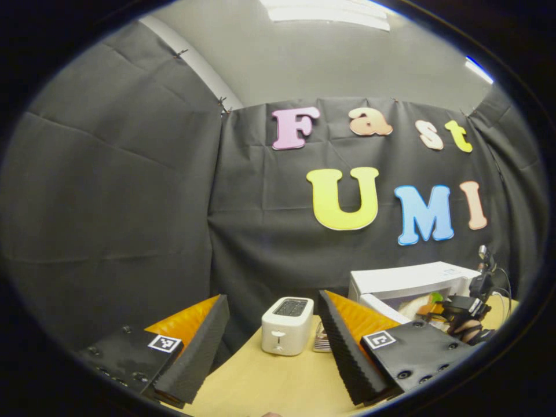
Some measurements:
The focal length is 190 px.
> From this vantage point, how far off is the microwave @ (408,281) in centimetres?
Approx. 41.9 centimeters
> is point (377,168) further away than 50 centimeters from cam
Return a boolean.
True
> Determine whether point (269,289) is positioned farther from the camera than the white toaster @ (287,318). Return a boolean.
True
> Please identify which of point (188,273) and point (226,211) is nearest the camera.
Point (188,273)
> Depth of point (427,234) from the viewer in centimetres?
Approx. 67.6 centimeters
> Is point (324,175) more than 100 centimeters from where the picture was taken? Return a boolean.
False
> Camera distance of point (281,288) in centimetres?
Approx. 77.0 centimeters
